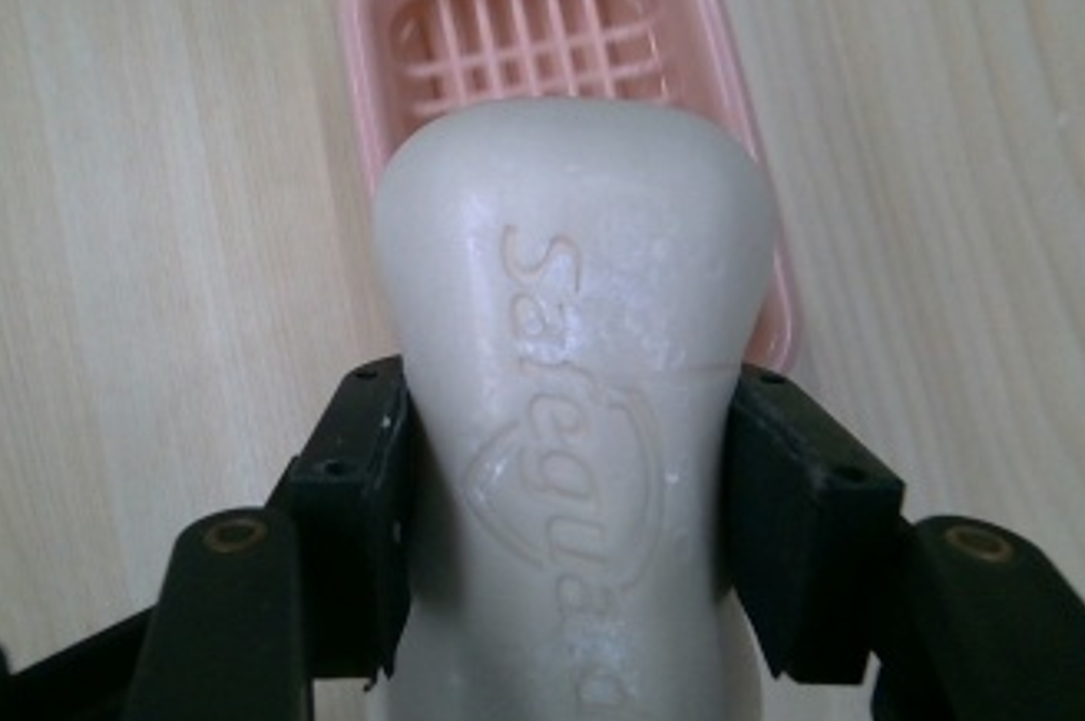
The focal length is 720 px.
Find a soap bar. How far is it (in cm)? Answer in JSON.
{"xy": [573, 216], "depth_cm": 7.1}
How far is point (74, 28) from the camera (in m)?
0.195
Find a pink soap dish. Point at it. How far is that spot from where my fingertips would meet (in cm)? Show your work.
Where the fingertips would meet: at (545, 398), depth ≈ 11.2 cm
Pink soap dish: at (468, 34), depth ≈ 17.6 cm
Forward = object depth - fingertip depth = 17.6 - 11.2 = 6.4 cm
Right of the fingertips ≈ -1.4 cm
Down from the fingertips ≈ -8.6 cm
Straight-line distance = √(forward² + right² + down²) = √(6.4² + (-1.4)² + (-8.6)²) = 10.8 cm
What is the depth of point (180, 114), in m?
0.192
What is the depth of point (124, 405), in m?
0.185
